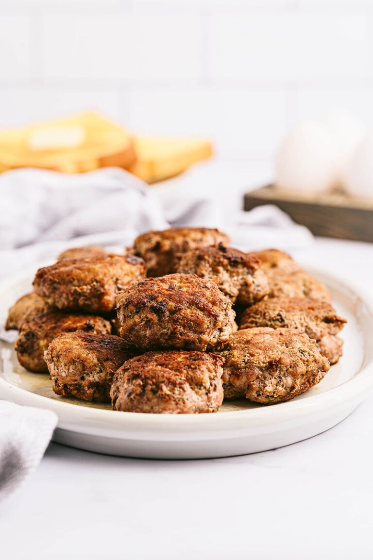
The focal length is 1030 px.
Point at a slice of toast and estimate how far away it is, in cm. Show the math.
Pixel: (167, 156)
Edges: (130, 166), (211, 148)
Apparent span = √((211 - 130)² + (166 - 148)²) = 83 px
Actual span ≈ 7.4 cm
Distance from the camera = focal length × actual span / apparent span = 1030 × 7.4 / 83 = 91.8 cm
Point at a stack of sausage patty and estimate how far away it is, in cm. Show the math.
Pixel: (176, 323)
Edges: (8, 323), (342, 326)
Apparent span = √((342 - 8)² + (326 - 323)²) = 334 px
Actual span ≈ 17.2 cm
Distance from the camera = focal length × actual span / apparent span = 1030 × 17.2 / 334 = 53.0 cm
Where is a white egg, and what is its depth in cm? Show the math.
Pixel: (307, 159)
Edges: (296, 189), (318, 123)
Apparent span = √((318 - 296)² + (189 - 123)²) = 70 px
Actual span ≈ 5.7 cm
Distance from the camera = focal length × actual span / apparent span = 1030 × 5.7 / 70 = 83.9 cm
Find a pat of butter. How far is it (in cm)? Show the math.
Pixel: (56, 138)
Edges: (27, 141), (84, 135)
Apparent span = √((84 - 27)² + (141 - 135)²) = 57 px
Actual span ≈ 4.9 cm
Distance from the camera = focal length × actual span / apparent span = 1030 × 4.9 / 57 = 88.5 cm
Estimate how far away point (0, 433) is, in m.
0.487
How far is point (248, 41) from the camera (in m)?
1.192
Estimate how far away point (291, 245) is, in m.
0.761
